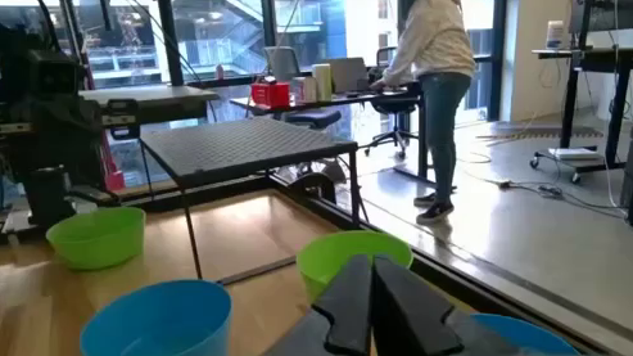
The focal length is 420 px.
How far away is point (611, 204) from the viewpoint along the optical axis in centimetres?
285.2

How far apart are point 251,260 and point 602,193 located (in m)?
3.402

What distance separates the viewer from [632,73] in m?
3.126

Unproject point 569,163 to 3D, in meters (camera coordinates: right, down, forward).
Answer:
(2.167, -0.121, 3.472)

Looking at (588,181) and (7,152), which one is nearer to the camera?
(7,152)

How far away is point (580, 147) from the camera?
3724 mm

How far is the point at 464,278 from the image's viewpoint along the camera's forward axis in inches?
16.73

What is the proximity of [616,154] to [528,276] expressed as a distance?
207.6 centimetres

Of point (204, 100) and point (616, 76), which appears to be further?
point (616, 76)

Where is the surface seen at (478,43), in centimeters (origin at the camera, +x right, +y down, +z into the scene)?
(196.4, -163.1, 504.4)

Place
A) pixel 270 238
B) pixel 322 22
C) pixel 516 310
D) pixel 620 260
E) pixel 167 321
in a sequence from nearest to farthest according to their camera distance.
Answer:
1. pixel 516 310
2. pixel 167 321
3. pixel 270 238
4. pixel 620 260
5. pixel 322 22

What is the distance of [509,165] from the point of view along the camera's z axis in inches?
151.83

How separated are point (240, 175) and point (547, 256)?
2294 millimetres

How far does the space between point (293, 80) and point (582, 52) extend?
2.218 m

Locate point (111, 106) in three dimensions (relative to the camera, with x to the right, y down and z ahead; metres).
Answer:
(-0.279, -0.097, 0.581)

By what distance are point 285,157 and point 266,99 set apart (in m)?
2.121

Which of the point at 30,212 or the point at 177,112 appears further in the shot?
the point at 177,112

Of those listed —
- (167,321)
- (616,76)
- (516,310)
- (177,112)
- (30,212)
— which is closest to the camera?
(516,310)

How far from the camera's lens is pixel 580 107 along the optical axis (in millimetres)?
5022

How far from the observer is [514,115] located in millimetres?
5212

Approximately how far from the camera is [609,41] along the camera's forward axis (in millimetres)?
3111

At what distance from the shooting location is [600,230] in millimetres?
2499

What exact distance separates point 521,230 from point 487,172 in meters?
1.189
